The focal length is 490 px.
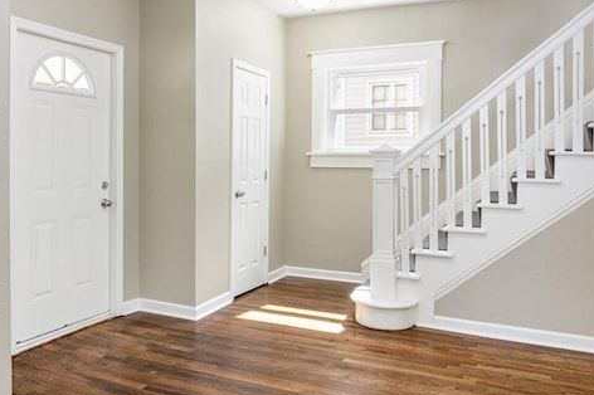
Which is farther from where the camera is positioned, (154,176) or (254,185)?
(254,185)

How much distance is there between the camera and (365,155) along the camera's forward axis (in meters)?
4.82

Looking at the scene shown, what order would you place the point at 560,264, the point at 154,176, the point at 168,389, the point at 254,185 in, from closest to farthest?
the point at 168,389, the point at 560,264, the point at 154,176, the point at 254,185

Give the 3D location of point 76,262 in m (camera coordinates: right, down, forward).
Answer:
(-1.58, 0.46, 3.51)

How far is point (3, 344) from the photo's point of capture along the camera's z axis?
7.23ft

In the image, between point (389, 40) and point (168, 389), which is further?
point (389, 40)

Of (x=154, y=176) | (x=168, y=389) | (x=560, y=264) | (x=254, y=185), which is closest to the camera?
(x=168, y=389)

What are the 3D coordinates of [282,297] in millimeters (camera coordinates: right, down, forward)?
(-128, 888, 4369)

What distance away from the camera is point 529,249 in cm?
328

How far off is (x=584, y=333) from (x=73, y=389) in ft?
10.1

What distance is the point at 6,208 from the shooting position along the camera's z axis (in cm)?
219

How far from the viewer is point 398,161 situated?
357 centimetres

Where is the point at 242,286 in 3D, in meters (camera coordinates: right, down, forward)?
(-0.49, 0.80, 4.43)

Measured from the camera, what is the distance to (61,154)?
132 inches

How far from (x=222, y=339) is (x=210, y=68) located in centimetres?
206

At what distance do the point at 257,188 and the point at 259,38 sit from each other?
1.41 metres

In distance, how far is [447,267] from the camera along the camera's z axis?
350cm

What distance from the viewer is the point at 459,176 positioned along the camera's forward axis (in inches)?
176

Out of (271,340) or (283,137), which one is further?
(283,137)

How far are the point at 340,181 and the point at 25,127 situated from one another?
2869 mm

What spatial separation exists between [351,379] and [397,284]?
103 centimetres

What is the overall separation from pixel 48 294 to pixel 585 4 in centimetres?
469

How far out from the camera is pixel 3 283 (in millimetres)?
2182
